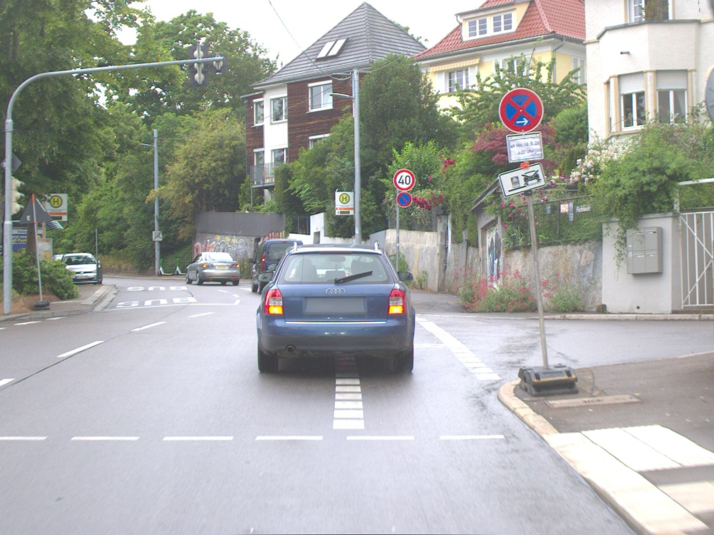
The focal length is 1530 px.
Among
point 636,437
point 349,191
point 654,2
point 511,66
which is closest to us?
point 636,437

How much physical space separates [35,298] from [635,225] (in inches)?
630

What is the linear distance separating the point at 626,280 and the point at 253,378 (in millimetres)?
15988

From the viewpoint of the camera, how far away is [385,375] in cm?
1617

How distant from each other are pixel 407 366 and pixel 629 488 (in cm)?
790

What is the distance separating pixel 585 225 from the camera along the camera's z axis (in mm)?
32593

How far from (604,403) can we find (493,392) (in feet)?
6.54

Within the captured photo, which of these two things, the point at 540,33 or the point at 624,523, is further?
the point at 540,33

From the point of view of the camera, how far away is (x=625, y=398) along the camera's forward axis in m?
13.3

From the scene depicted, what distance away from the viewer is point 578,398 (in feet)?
44.8

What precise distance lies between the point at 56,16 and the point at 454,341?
2733 cm

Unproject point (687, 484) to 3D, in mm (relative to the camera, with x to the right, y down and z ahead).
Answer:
(1959, 1279, 9087)

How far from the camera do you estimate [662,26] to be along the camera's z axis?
47.8m

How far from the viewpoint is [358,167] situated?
60.4 metres

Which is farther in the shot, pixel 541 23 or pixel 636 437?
pixel 541 23

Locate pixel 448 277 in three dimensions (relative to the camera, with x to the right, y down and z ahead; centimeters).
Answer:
(286, 32, 4797)

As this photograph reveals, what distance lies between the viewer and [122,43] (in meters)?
44.2

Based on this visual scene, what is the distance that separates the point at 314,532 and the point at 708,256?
76.2ft

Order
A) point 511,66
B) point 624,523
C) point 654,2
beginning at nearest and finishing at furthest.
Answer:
point 624,523
point 654,2
point 511,66

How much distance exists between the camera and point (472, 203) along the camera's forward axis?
44618 mm

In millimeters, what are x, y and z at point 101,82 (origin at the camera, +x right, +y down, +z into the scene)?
(-7253, -5232, 43346)

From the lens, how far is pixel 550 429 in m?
11.9

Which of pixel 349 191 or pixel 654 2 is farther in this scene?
pixel 349 191
